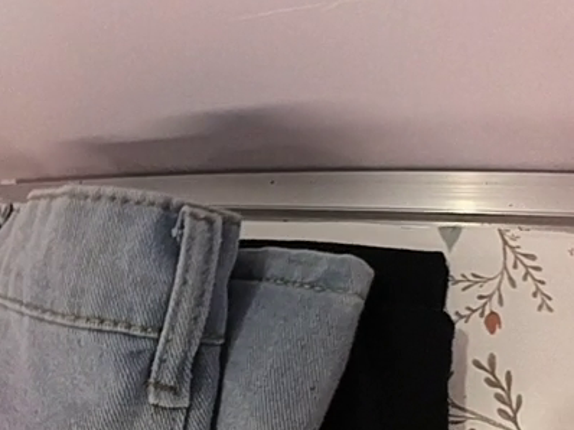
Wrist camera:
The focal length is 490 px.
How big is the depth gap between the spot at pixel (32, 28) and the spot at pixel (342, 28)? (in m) about 0.033m
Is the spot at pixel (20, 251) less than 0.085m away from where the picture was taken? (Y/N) N
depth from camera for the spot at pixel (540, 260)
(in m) about 0.162m
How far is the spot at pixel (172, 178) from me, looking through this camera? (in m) about 0.269m
